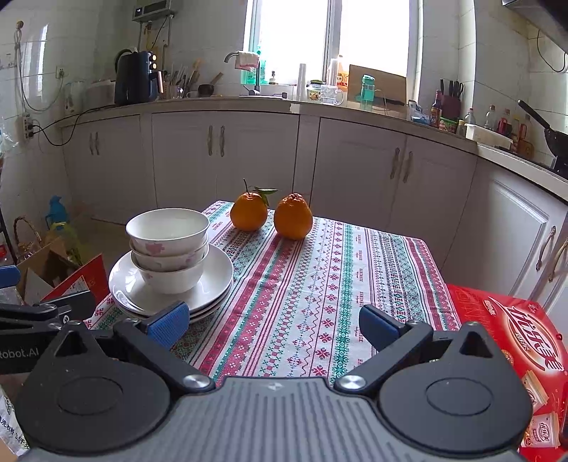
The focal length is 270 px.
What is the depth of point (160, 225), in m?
0.354
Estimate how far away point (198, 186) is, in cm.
126.2
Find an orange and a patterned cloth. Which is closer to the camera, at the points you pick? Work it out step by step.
Orange: at (293, 215), depth ≈ 51.6 cm
Patterned cloth: at (288, 316), depth ≈ 36.2 cm
Compare the depths: 36.2 < 51.6
Closer to the camera: patterned cloth
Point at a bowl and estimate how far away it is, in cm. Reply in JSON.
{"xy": [160, 231], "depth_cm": 35.0}
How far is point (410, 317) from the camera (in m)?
0.368
